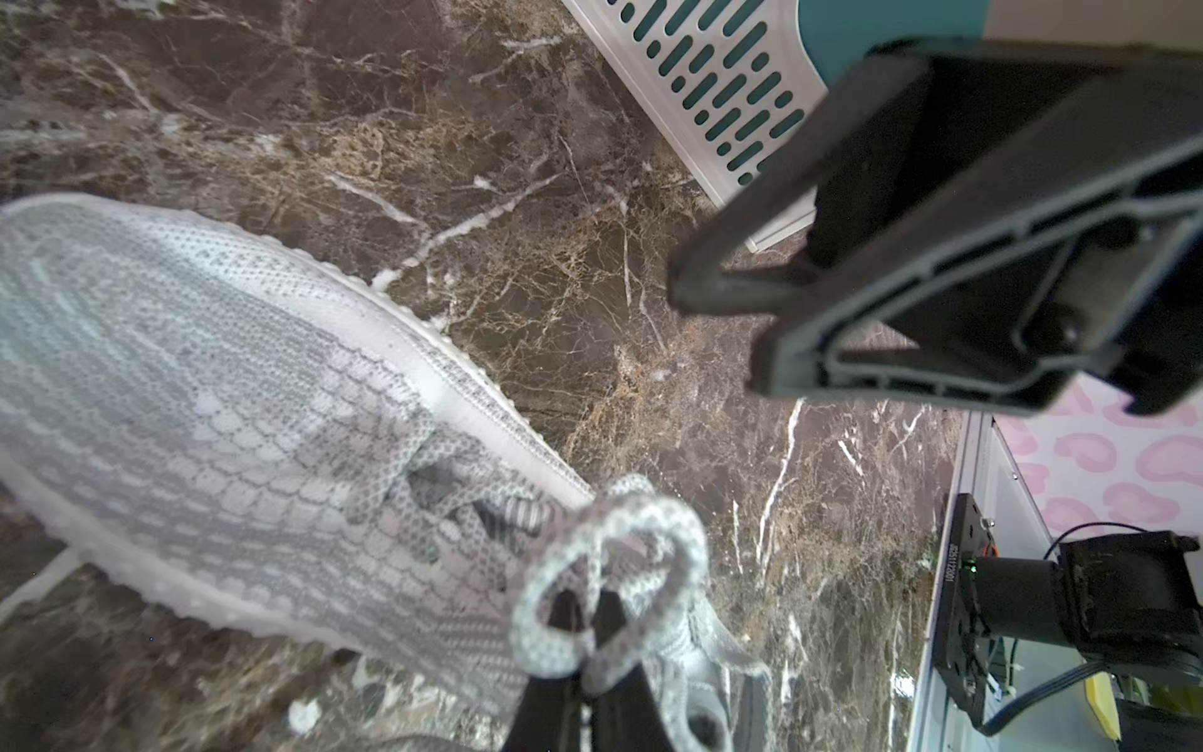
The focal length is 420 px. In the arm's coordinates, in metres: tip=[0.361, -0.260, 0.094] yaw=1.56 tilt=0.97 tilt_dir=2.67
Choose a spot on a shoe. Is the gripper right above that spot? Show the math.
Shoe: pixel (260, 445)
Going straight down, the gripper lands at: (472, 587)
Error right in the picture ≈ -0.070 m
Error up in the picture ≈ 0.036 m
Picture right, in the arm's axes = (cos(yaw), sin(yaw)) = (cos(1.56), sin(1.56)) = (0.011, 1.000)
Picture up, in the arm's axes = (-sin(yaw), cos(yaw)) = (-1.000, 0.011)
Move = error right · picture right + error up · picture up = -0.070 · (0.011, 1.000) + 0.036 · (-1.000, 0.011) = (-0.037, -0.070) m
Goal = tip + move = (0.361, -0.260) + (-0.037, -0.070) = (0.324, -0.330) m
Length of the move = √((-0.037)² + (-0.070)²) = 0.079 m
Lined up (within 0.02 m)? 0.079 ≥ 0.02, so no
